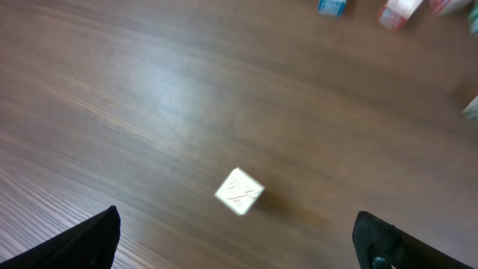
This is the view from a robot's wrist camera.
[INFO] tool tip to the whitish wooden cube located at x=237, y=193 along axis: 9.6 centimetres
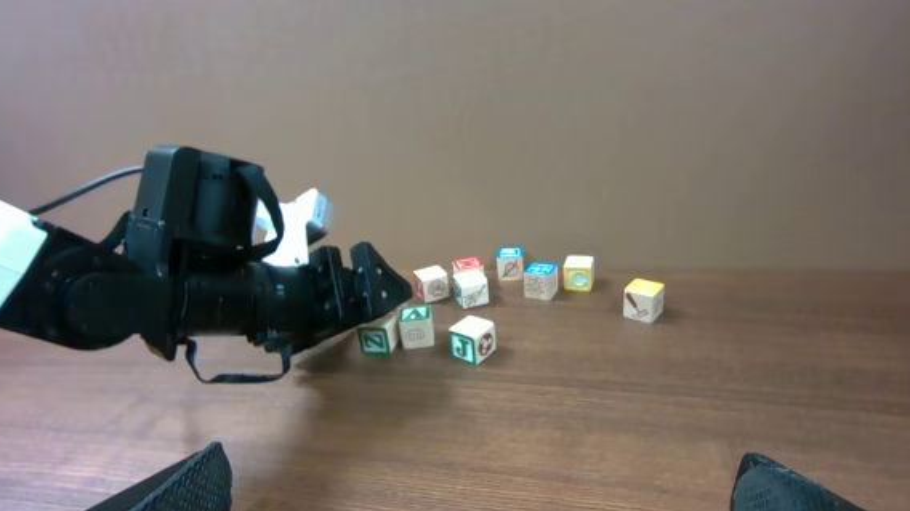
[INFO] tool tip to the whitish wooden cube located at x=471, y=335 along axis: 32.5 centimetres
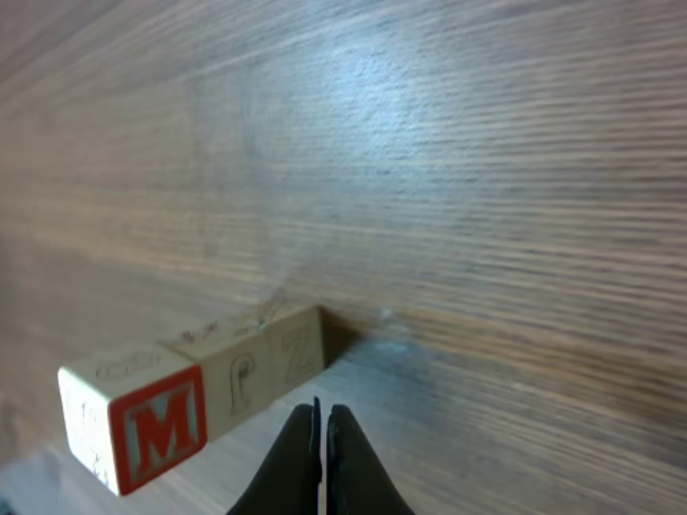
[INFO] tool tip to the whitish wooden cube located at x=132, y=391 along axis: 2.7 centimetres
